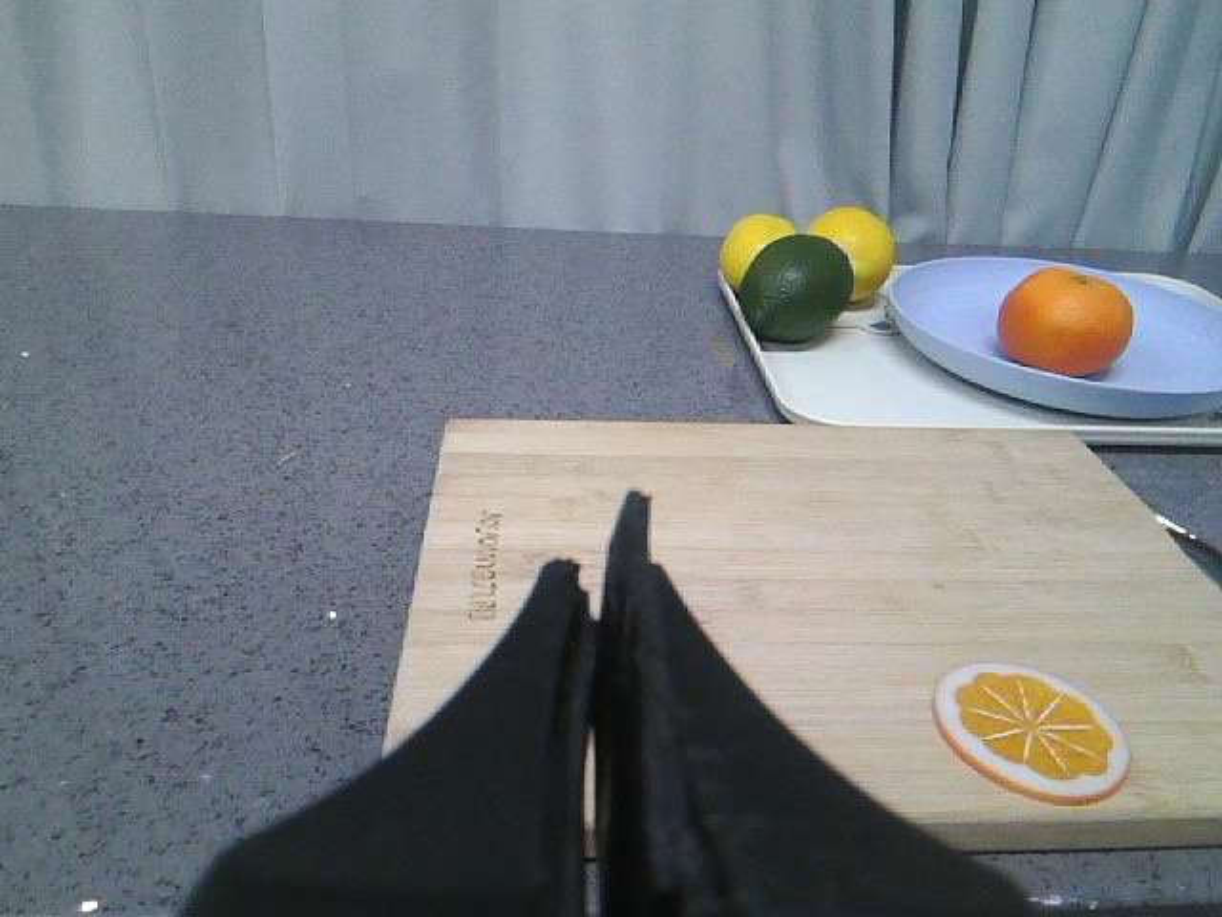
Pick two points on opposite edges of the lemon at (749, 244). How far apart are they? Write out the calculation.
True size: about 5.5 cm
Edge pixels: (723, 270), (778, 216)
Size in pixels = sqrt((778 - 723)^2 + (270 - 216)^2) = 77 px
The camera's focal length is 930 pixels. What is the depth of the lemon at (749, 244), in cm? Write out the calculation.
Depth = focal length * true size / size in pixels = 930 * 5.5 / 77 = 66.4 cm
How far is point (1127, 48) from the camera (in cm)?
77.9
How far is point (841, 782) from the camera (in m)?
0.073
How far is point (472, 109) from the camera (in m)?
0.777
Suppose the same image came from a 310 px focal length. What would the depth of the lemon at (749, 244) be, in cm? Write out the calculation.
Depth = focal length * true size / size in pixels = 310 * 5.5 / 77 = 22.1 cm
